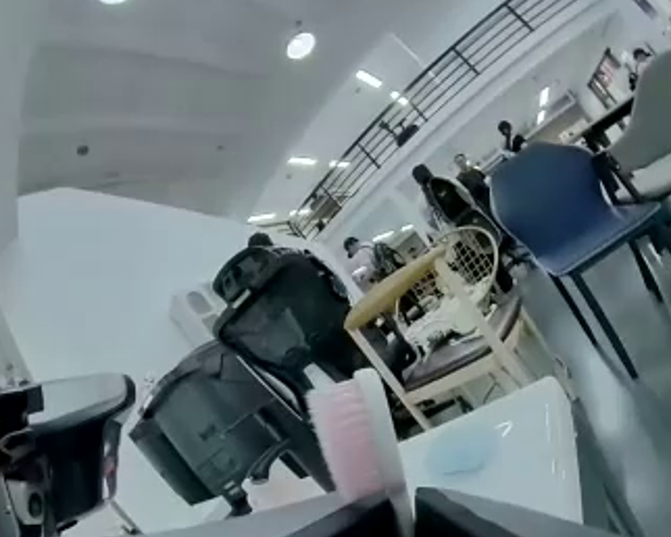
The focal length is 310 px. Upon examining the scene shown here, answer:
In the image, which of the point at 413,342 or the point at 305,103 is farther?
the point at 305,103

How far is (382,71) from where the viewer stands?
19.895 ft

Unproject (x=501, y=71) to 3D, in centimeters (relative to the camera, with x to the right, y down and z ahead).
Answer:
(252.3, -339.8, 451.7)

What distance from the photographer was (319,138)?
22.659 ft

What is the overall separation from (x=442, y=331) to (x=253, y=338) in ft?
2.451

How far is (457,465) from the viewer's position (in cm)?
26.9

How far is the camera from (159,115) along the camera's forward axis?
5.186 m

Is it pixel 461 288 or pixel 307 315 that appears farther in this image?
pixel 307 315

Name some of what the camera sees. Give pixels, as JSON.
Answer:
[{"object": "toothbrush", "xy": [355, 431]}]

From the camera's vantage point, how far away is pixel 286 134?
6738 millimetres

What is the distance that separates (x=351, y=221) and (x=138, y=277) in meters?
4.462

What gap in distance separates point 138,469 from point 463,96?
244.70 inches

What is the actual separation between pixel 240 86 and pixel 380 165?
9.755 ft

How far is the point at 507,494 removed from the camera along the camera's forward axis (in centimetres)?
18.9

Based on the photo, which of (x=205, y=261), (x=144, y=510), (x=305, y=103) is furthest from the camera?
(x=305, y=103)

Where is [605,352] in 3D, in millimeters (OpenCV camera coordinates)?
(998, 280, 876)

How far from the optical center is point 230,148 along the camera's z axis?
21.728 feet

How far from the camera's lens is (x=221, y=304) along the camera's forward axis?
3062 millimetres
